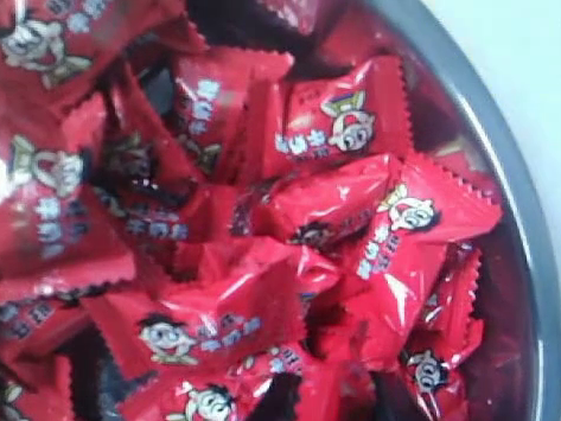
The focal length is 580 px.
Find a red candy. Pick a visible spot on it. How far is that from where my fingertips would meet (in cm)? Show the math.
Where the fingertips would meet: at (335, 414), depth ~ 12.0 cm
Red candy: at (323, 122), depth ~ 13.7 cm
Ahead = object depth - fingertip depth = 13.7 - 12.0 = 1.7 cm
Right of the fingertips ~ -0.3 cm
Down from the fingertips ~ -6.4 cm
Distance = sqrt(ahead**2 + right**2 + down**2) = sqrt(1.7**2 + (-0.3)**2 + (-6.4)**2) = 6.6 cm
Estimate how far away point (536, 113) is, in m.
0.174
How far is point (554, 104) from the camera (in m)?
0.175
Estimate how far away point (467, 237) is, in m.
0.139
